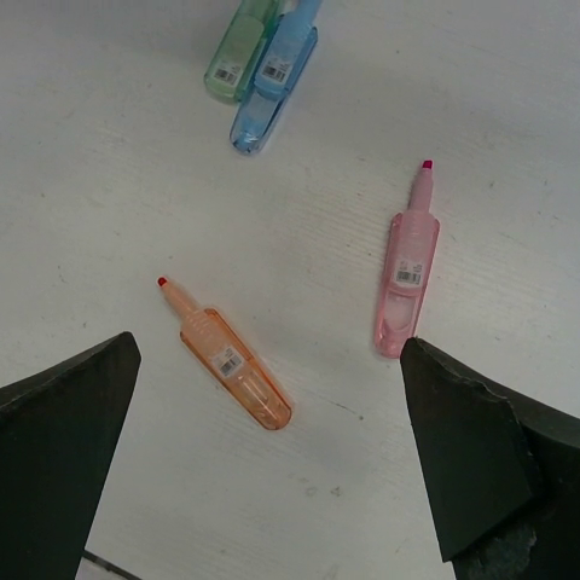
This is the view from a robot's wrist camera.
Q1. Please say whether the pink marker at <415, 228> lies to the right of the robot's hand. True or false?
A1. true

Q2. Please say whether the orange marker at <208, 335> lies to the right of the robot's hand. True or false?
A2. false

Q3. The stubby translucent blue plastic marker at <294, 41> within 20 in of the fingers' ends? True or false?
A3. true

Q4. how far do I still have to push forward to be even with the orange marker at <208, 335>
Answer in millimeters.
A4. about 79 mm

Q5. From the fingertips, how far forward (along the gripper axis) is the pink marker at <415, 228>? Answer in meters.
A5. about 0.119 m

